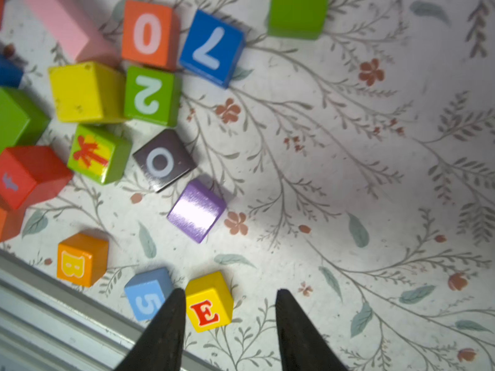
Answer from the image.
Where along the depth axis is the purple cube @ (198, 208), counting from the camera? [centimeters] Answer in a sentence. From where the picture was taken, the purple cube @ (198, 208) is about 14.2 cm away.
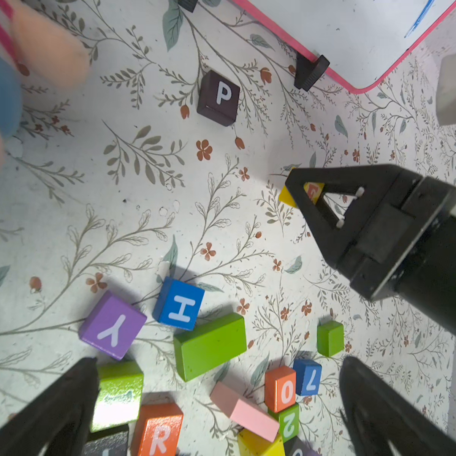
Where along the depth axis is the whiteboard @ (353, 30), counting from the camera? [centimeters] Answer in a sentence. From where the picture was taken, the whiteboard @ (353, 30) is about 24.6 cm away.
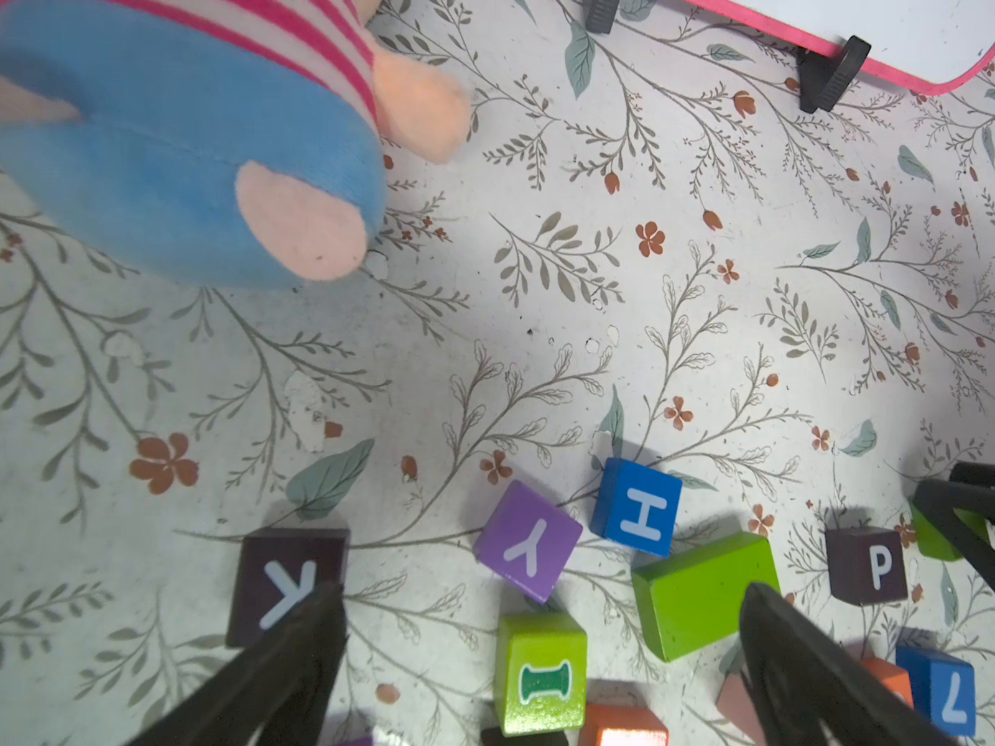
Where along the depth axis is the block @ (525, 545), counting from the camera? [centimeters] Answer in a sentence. From where the picture was taken, the block @ (525, 545) is about 15.0 cm away.
